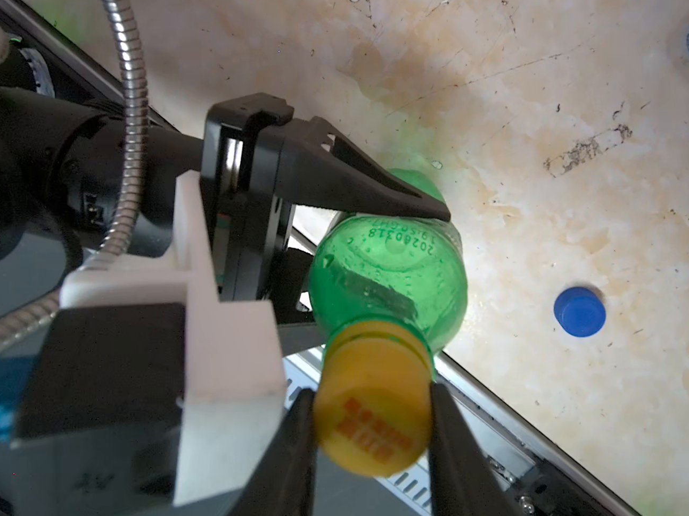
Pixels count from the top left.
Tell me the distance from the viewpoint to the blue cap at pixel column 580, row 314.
~26.0 cm
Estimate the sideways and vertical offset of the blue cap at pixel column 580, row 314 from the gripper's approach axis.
Right by 14.9 cm and down by 9.3 cm
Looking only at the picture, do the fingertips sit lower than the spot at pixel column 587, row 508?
No
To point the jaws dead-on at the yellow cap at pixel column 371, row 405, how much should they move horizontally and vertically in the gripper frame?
Left by 0.1 cm and up by 1.6 cm
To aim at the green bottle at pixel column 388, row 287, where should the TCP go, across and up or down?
Right by 0.5 cm and up by 0.9 cm
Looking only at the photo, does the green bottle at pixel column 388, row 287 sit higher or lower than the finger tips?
Higher
